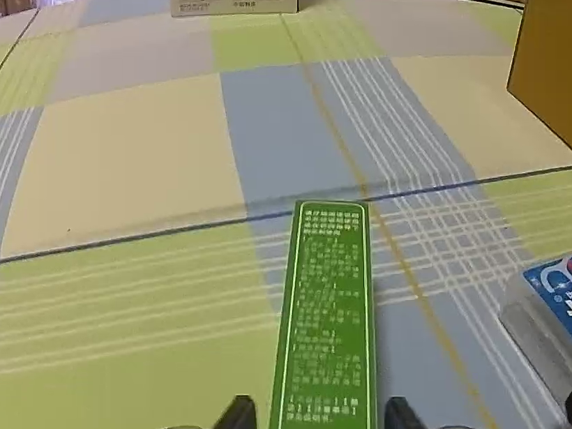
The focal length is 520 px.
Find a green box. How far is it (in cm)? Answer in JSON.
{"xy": [323, 340], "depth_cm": 15.6}
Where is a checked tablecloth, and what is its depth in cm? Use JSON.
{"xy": [138, 166], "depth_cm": 31.1}
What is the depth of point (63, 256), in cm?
25.9
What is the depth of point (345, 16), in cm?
48.7
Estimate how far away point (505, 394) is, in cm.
21.7
